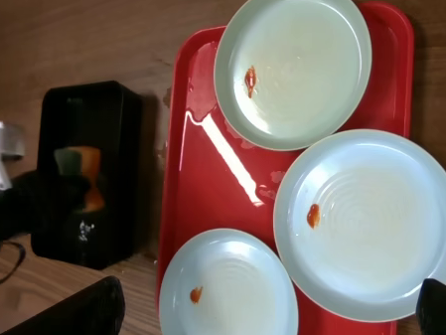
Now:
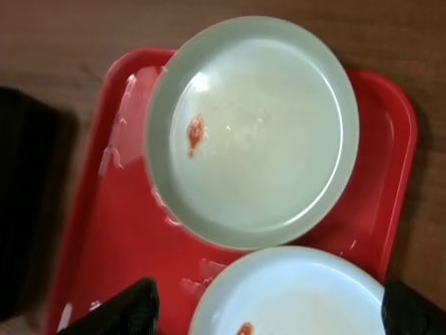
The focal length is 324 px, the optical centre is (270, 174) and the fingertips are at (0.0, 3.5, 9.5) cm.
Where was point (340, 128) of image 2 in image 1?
[358, 48]
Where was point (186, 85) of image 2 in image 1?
[239, 46]
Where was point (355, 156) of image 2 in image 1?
[370, 65]
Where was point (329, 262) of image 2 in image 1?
[368, 138]
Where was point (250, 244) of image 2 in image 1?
[306, 143]
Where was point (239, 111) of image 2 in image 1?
[280, 55]
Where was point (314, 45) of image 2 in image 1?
out of view
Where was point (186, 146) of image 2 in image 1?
[245, 90]
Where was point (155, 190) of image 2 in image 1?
[230, 126]
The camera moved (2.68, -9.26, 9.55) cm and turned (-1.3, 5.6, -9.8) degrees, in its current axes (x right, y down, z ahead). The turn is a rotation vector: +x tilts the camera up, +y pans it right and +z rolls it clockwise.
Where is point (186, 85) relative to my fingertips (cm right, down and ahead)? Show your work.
Same point in image 1: (239, 46)
Lens distortion: small
Corrected for the turn = (239, 46) rotated by (1.3, -5.6, 9.8) degrees = (230, 30)
Shift in y = 30 - 85 = -55 px
Pixels from centre = 30 - 174 = -144 px
Depth = (focal length * move down - pixels from centre * move ahead) / shift = (324 * (-9.26) - (-144) * 9.55) / (-55) = (-3000.24 - (-1375.2)) / (-55) = -1625.04 / (-55) = 29.5 cm
Right of the camera = (x - centre x) * depth / focal length = (186 - 270) * 29.5 / 324 = -7.6 cm
Down from the camera = (y - centre y) * depth / focal length = (85 - 174) * 29.5 / 324 = -8.1 cm
Offset = (right, down, depth) - fingertips = (-7.6, -8.1, 29.5) - (0.0, 3.5, 9.5) = (-7.6, -11.6, 20.0) cm
Between the fingers? no
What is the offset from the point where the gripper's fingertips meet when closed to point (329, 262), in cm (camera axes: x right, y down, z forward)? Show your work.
Same point in image 1: (368, 138)
Lens distortion: small
Corrected for the turn = (368, 138) rotated by (1.3, -5.6, 9.8) degrees = (340, 146)
Shift in y = 146 - 262 = -116 px
Pixels from centre = 146 - 174 = -28 px
Depth = (focal length * move down - pixels from centre * move ahead) / shift = (324 * (-9.26) - (-28) * 9.55) / (-116) = (-3000.24 - (-267.4)) / (-116) = -2732.84 / (-116) = 23.6 cm
Right of the camera = (x - centre x) * depth / focal length = (329 - 270) * 23.6 / 324 = 4.3 cm
Down from the camera = (y - centre y) * depth / focal length = (262 - 174) * 23.6 / 324 = 6.4 cm
Offset = (right, down, depth) - fingertips = (4.3, 6.4, 23.6) - (0.0, 3.5, 9.5) = (4.3, 2.9, 14.1) cm
Between the fingers? no
